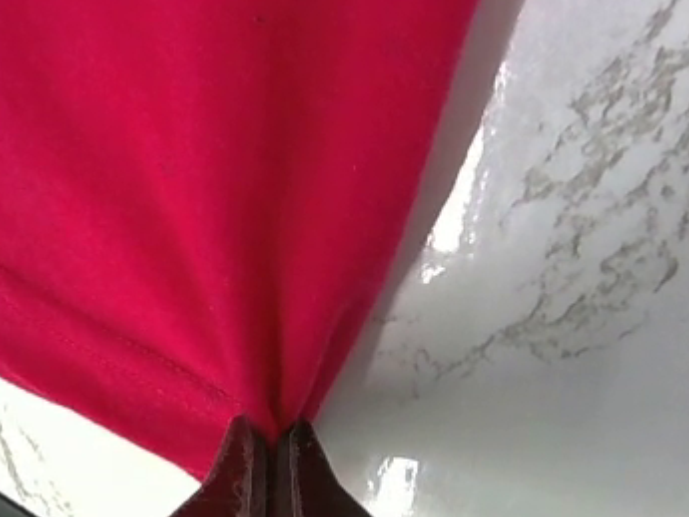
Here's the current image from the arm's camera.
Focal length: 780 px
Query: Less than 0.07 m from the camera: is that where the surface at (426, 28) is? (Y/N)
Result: N.
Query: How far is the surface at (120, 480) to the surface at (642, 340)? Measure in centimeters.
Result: 13.1 cm.
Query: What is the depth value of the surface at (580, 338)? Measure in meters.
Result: 0.117 m.
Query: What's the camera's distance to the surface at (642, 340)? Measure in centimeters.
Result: 11.2 cm.
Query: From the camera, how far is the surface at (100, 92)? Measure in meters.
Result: 0.141 m.
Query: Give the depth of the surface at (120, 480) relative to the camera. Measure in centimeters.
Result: 18.8 cm.
